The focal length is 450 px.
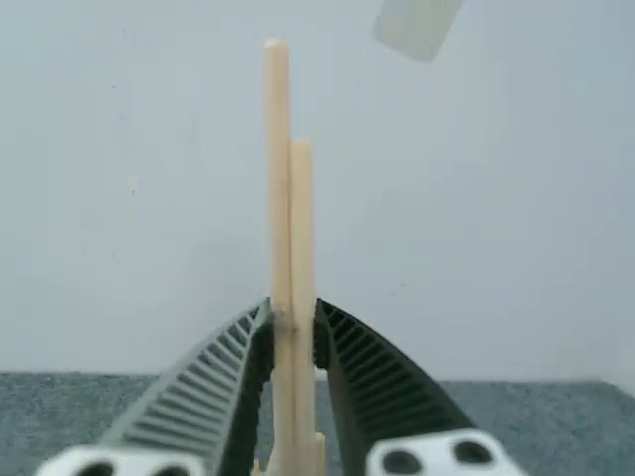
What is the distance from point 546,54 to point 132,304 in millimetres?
407

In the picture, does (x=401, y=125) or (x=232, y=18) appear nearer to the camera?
(x=232, y=18)

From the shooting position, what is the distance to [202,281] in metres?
0.39

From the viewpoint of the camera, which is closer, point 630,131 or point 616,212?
point 630,131

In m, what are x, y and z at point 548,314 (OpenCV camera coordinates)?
(0.282, 0.092, 0.546)

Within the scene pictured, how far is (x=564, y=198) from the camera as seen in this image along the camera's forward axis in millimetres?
461

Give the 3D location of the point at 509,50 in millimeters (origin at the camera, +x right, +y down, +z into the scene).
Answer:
(158, -154, 366)

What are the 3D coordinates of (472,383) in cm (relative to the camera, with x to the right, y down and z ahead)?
(19.8, 18.2, 56.5)

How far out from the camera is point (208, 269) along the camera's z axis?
383 mm

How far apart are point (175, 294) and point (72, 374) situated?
0.12m

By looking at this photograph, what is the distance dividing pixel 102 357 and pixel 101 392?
3.0 centimetres

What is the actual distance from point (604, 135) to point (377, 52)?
0.26m

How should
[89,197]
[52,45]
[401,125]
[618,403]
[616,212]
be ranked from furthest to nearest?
[618,403] → [616,212] → [401,125] → [89,197] → [52,45]

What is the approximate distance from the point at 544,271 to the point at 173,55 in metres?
0.44

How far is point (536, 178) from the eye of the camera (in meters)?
0.44

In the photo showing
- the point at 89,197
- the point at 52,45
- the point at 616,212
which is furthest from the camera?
the point at 616,212

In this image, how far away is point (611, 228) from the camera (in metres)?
0.50

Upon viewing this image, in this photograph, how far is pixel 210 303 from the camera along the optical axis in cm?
40.1

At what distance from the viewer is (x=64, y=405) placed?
14.66 inches

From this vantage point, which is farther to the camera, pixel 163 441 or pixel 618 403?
pixel 618 403

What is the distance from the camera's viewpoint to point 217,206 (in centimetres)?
35.8

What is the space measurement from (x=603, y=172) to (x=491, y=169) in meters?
0.14

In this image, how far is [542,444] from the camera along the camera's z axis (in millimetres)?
503
